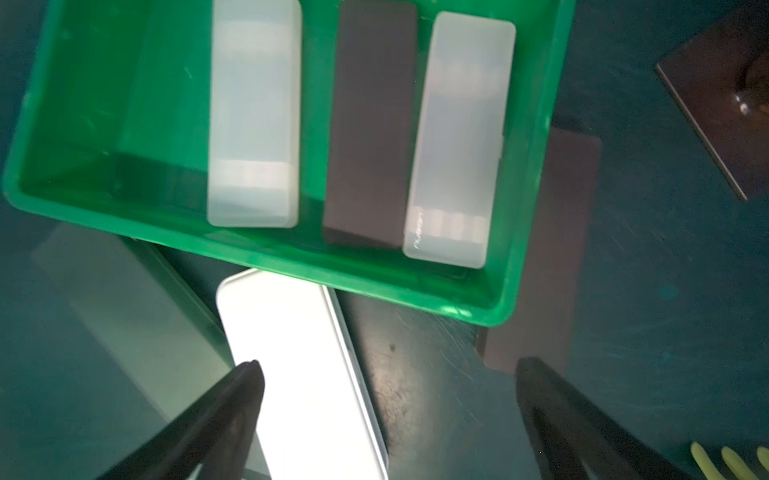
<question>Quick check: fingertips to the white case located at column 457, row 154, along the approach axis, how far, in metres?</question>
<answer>0.159 metres</answer>
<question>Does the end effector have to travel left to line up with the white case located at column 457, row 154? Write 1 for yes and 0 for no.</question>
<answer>0</answer>
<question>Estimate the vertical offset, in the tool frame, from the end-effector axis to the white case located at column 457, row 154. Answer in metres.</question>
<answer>up: 0.041 metres</answer>
